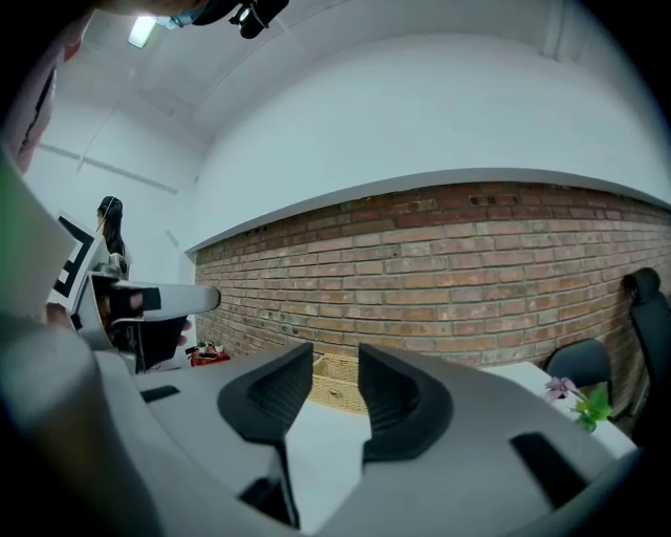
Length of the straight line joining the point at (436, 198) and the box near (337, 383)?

0.705 m

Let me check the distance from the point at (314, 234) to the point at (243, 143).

1.086 m

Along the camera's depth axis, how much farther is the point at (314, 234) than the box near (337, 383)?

0.413 m

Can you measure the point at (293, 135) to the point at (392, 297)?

0.969 m

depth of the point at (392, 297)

0.568 m

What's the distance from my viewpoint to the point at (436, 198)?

0.530 m

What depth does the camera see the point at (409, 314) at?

0.534 m

